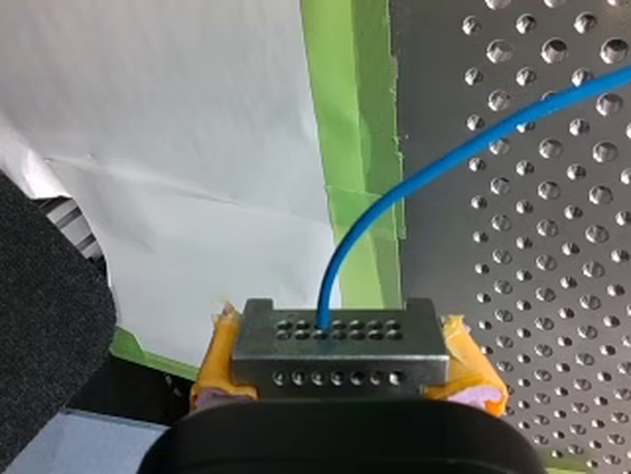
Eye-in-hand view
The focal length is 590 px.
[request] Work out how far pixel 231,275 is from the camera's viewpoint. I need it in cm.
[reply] 41.5
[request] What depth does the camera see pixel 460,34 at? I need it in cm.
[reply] 23.0
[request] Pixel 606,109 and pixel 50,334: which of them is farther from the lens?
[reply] pixel 50,334
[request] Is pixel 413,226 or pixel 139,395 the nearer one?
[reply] pixel 413,226
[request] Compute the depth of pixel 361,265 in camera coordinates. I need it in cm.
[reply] 33.6
